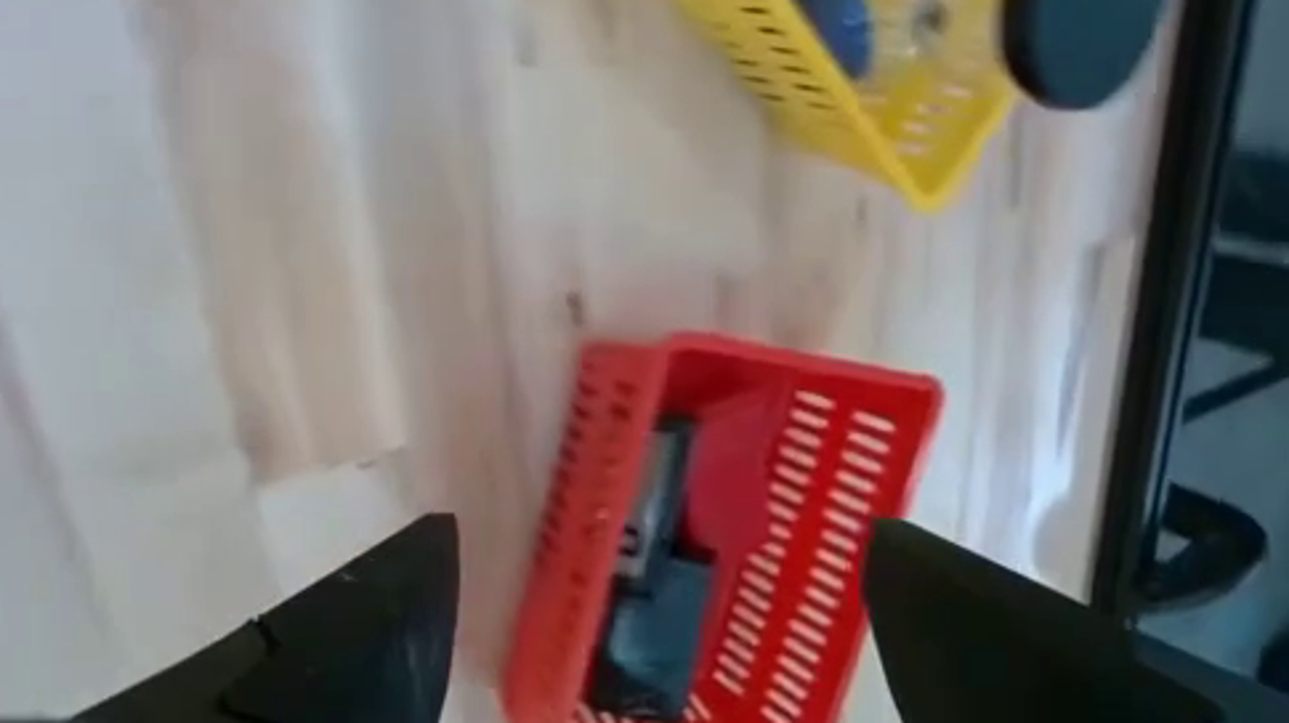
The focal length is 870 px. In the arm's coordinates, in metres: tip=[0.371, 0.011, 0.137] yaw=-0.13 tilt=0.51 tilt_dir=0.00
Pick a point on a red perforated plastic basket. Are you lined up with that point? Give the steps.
Red perforated plastic basket: pixel (809, 588)
Where the gripper would land: (358, 335)
Gap right in the picture: about 0.144 m
Gap up in the picture: about -0.099 m
Picture right, in the arm's axes = (cos(yaw), sin(yaw)) = (cos(-0.13), sin(-0.13)) = (0.992, -0.130)
Picture up, in the arm's axes = (-sin(yaw), cos(yaw)) = (0.130, 0.992)
Move = gap right * picture right + gap up * picture up = 0.144 * (0.992, -0.130) + (-0.099) * (0.130, 0.992) = (0.130, -0.117) m
New position = tip + move = (0.371, 0.011) + (0.130, -0.117) = (0.501, -0.106) m
Length of the move = sqrt(0.130^2 + (-0.117)^2) = 0.175 m
Lined up (within 0.02 m)? 0.175 >= 0.02, so no
